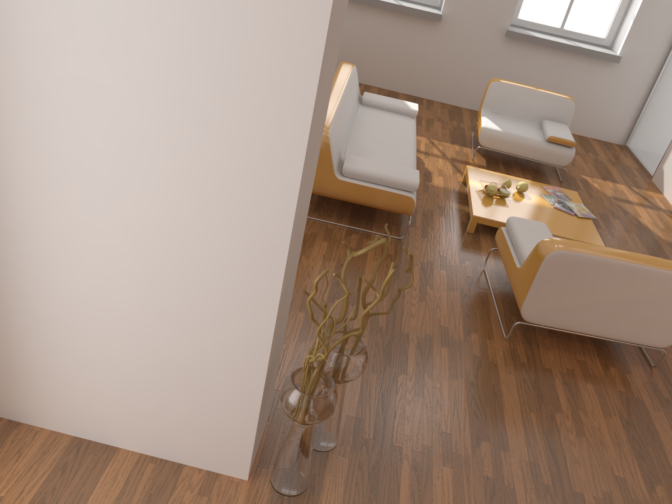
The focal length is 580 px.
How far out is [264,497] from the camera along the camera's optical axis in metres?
2.19

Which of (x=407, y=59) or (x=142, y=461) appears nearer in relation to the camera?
(x=142, y=461)

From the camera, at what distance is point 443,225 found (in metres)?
4.41

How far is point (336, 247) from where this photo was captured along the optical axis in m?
3.84

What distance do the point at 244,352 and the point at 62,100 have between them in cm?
93

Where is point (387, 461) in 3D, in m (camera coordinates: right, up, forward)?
(0.22, -0.88, 2.45)

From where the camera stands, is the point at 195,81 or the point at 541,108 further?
the point at 541,108

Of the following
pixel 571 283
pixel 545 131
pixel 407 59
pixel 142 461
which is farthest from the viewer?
pixel 407 59

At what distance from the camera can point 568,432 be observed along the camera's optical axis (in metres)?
2.80

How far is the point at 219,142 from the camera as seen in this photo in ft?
5.10

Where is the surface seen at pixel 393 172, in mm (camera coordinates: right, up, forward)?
(393, 541, 3979)

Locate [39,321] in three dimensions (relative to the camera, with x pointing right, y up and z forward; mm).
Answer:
(-1009, -238, 1981)

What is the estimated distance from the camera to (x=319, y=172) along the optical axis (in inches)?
153

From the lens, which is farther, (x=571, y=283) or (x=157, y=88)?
(x=571, y=283)

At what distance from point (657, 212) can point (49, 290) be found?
5395mm

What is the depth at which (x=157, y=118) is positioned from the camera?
1546mm

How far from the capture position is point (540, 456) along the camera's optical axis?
264 centimetres

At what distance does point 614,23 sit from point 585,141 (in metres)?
1.39

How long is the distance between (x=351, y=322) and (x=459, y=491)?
109 centimetres

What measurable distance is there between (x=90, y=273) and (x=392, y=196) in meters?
2.43

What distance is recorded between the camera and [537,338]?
11.2 ft

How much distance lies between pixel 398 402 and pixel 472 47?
5403mm

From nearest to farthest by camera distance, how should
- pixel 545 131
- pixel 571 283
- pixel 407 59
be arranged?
pixel 571 283, pixel 545 131, pixel 407 59
